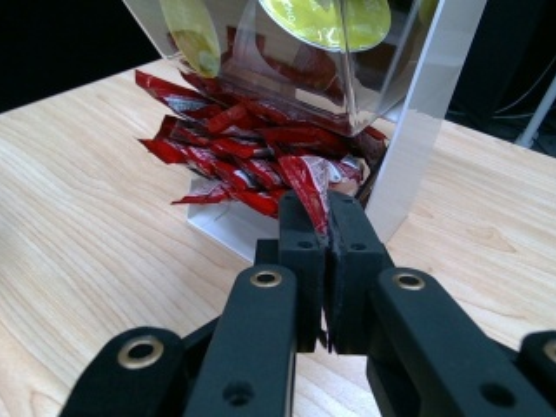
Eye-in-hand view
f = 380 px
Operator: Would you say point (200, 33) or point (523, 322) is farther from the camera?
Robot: point (523, 322)
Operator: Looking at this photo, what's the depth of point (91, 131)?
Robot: 40.2 cm
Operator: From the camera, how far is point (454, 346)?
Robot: 5.5 cm
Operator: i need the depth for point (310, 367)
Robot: 22.0 cm
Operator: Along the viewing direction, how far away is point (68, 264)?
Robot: 27.1 cm
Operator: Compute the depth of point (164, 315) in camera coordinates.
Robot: 24.2 cm
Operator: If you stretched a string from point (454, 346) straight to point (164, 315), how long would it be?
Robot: 21.7 cm
